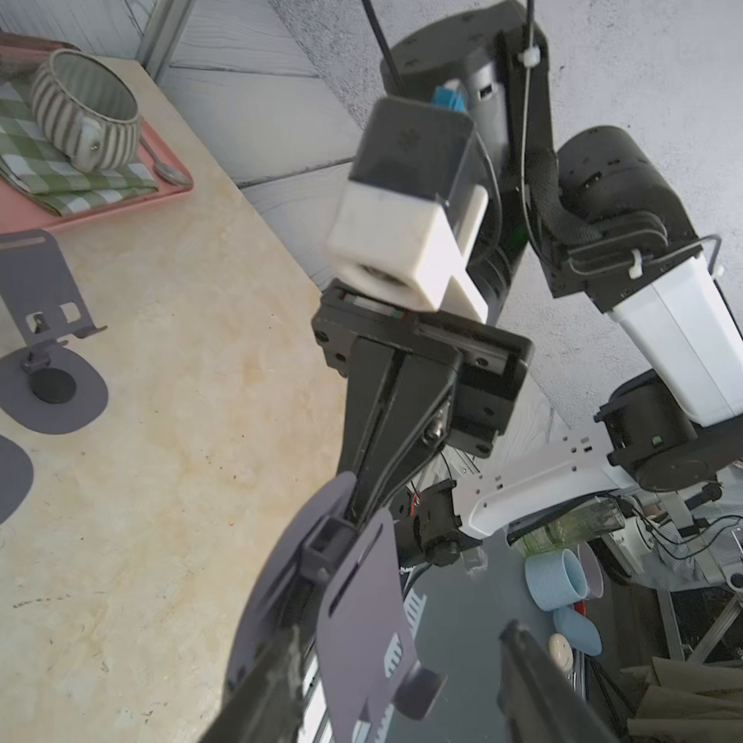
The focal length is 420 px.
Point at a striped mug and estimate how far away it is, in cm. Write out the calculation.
Pixel: (84, 106)
Opposite edges: (53, 144), (121, 79)
Span in the image = √((121 − 53)² + (144 − 79)²) = 94 px
True span ≈ 10.6 cm
Depth = focal length × true span ÷ span in the image = 420 × 10.6 ÷ 94 = 47.4 cm
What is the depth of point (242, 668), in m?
0.110
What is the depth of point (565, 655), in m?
0.782
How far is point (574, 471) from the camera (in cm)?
43.6
